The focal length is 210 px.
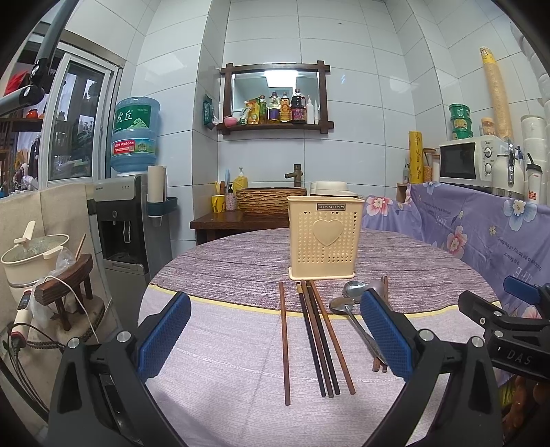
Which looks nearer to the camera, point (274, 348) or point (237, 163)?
point (274, 348)

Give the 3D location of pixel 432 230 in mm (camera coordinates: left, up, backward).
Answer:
(-818, 2, -880)

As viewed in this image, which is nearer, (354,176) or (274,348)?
(274,348)

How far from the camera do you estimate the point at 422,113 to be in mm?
1078

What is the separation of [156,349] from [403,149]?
1.676m

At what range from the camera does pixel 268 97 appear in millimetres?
1235

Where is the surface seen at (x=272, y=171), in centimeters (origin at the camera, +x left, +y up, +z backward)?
(2.1, 39.6, -136.1)

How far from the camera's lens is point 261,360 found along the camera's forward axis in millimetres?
203

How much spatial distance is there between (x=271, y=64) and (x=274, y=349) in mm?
1575

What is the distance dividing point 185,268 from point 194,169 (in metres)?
0.746

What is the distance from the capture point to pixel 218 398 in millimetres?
147

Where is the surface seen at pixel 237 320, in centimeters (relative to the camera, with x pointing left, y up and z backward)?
(5.5, -12.6, -27.7)

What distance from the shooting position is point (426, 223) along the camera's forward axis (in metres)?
0.946

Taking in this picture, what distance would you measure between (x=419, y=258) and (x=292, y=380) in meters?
0.474

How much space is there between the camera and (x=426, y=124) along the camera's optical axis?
3.500ft

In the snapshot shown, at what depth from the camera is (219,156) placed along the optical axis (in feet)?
4.439

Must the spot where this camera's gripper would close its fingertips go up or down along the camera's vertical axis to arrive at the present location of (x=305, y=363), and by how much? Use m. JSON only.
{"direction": "down", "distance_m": 0.110}

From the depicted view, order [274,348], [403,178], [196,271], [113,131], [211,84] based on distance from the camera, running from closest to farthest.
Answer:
[274,348] < [196,271] < [113,131] < [211,84] < [403,178]

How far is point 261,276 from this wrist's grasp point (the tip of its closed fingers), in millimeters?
291

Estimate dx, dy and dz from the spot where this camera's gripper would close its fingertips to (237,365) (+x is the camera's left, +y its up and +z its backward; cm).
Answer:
(4.2, -11.2, -6.3)

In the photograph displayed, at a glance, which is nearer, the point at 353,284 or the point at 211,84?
the point at 353,284

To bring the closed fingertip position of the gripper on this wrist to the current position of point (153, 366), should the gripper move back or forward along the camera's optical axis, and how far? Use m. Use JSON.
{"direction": "back", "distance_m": 0.071}

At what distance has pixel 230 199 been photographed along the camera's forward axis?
127.3 cm

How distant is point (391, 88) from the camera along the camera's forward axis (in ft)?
3.766

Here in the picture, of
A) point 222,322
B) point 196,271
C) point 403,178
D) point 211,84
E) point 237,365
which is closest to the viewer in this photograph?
point 237,365

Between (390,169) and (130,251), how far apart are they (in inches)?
66.01

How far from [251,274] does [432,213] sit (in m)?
1.021
